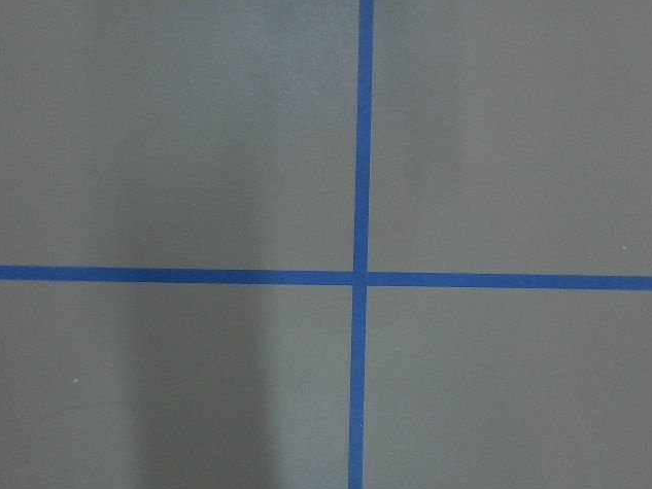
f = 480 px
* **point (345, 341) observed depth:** 33.3 cm.
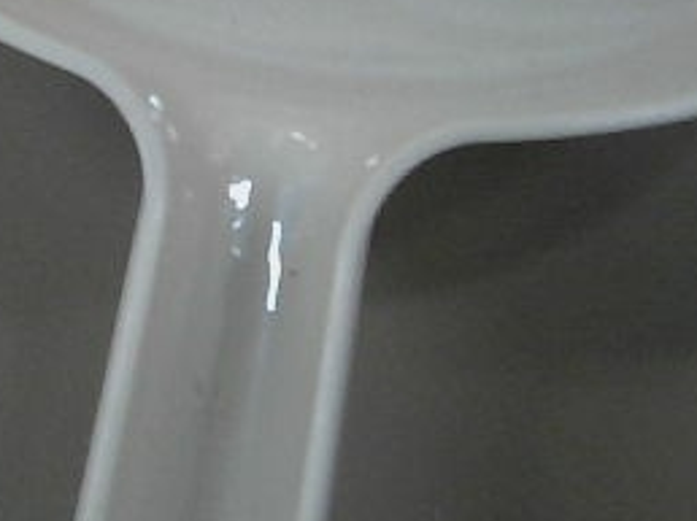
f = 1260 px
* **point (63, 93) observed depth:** 22.5 cm.
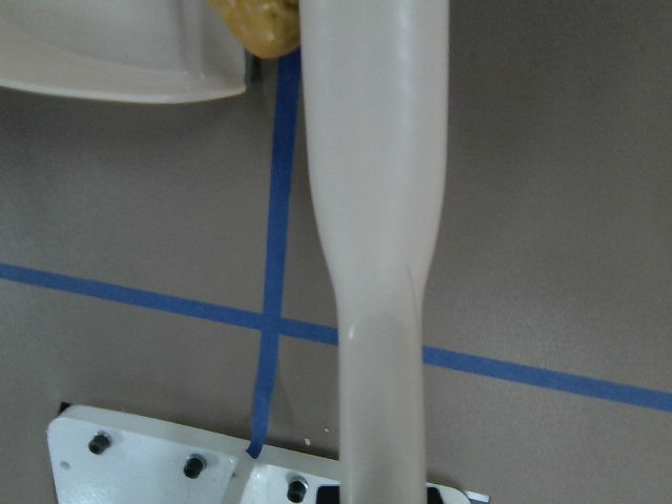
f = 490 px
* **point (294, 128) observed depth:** 21.7 cm.
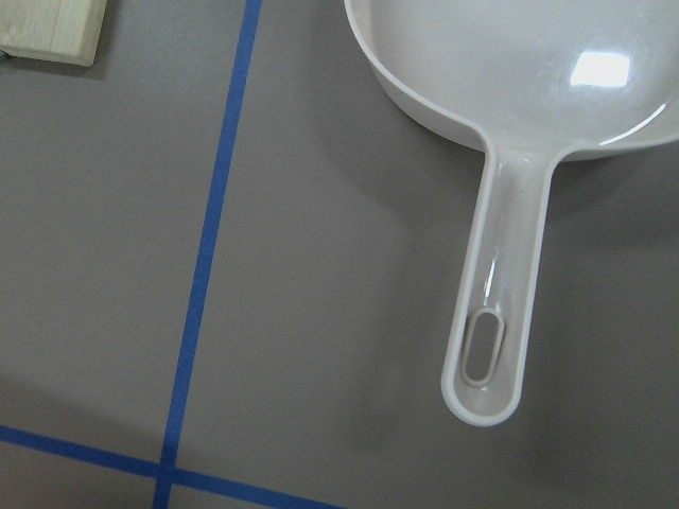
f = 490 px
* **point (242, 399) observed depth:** 30.3 cm.
